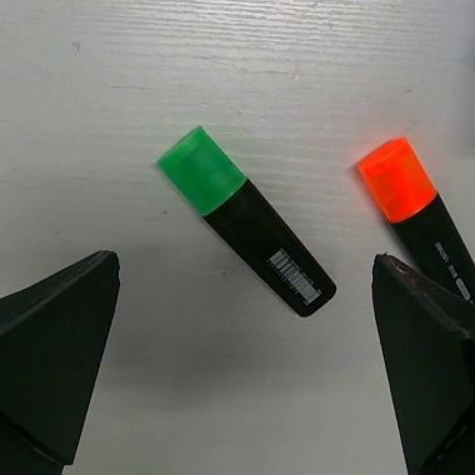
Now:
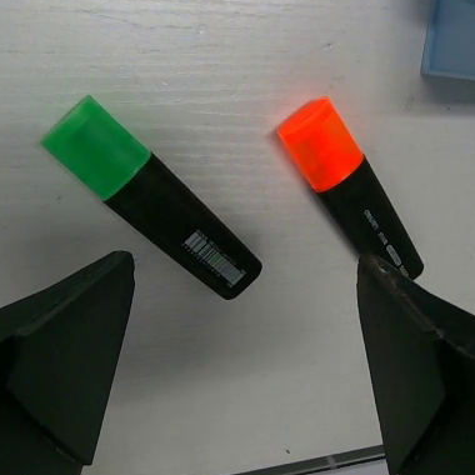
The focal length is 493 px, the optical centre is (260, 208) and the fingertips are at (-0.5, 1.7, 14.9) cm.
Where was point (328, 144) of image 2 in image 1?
[403, 179]
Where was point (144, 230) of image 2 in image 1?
[235, 246]
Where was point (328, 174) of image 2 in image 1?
[402, 206]
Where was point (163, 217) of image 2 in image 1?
[252, 235]
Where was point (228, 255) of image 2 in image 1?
[306, 275]
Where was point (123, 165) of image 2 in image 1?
[222, 187]
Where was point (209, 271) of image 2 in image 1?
[288, 288]
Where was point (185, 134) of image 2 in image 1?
[276, 164]
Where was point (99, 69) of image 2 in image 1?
[209, 105]
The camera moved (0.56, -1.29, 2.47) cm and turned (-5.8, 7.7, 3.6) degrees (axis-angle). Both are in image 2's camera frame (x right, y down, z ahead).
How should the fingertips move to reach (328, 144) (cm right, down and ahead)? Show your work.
Same point in image 1: (403, 179)
Lens distortion: small
With the camera's turn undone = (403, 179) rotated by (5.8, -7.7, -3.6) degrees = (331, 123)
Shift in y = 123 − 144 = -21 px
Pixels from centre = 123 − 208 = -85 px
Depth = (focal length × move down − pixels from centre × move ahead) / shift = (493 × (-1.29) − (-85) × 2.47) / (-21) = (-635.97 − (-209.95)) / (-21) = -426.02 / (-21) = 20.3 cm
Right of the camera = (x − centre x) × depth / focal length = (328 − 260) × 20.3 / 493 = 2.8 cm
Down from the camera = (y − centre y) × depth / focal length = (144 − 208) × 20.3 / 493 = -2.6 cm
From the fingertips = (right, down, depth) − fingertips = (2.8, -2.6, 20.3) − (-0.5, 1.7, 14.9) = (3.3, -4.3, 5.4) cm
Between the fingers? no
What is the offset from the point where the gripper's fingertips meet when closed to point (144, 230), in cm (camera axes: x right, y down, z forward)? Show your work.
Same point in image 1: (235, 246)
Lens distortion: small
With the camera's turn undone = (235, 246) rotated by (5.8, -7.7, -3.6) degrees = (169, 200)
Shift in y = 200 − 230 = -30 px
Pixels from centre = 200 − 208 = -8 px
Depth = (focal length × move down − pixels from centre × move ahead) / shift = (493 × (-1.29) − (-8) × 2.47) / (-30) = (-635.97 − (-19.76)) / (-30) = -616.21 / (-30) = 20.5 cm
Right of the camera = (x − centre x) × depth / focal length = (144 − 260) × 20.5 / 493 = -4.8 cm
Down from the camera = (y − centre y) × depth / focal length = (230 − 208) × 20.5 / 493 = 0.9 cm
From the fingertips = (right, down, depth) − fingertips = (-4.8, 0.9, 20.5) − (-0.5, 1.7, 14.9) = (-4.3, -0.8, 5.6) cm
Between the fingers? no
